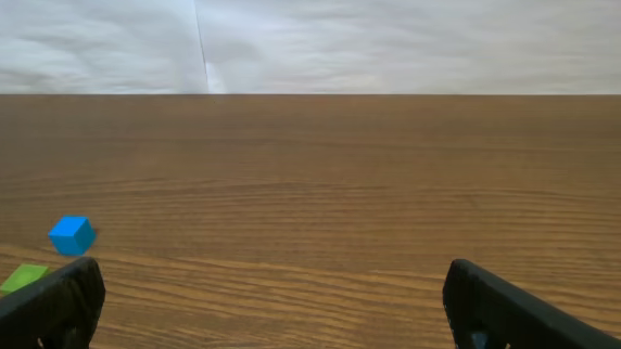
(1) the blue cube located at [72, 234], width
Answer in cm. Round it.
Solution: around 4 cm
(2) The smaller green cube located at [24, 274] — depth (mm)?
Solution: around 290 mm
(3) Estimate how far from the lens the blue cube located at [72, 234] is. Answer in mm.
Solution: around 331 mm
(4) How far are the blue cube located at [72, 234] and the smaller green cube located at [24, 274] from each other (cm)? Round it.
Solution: around 5 cm
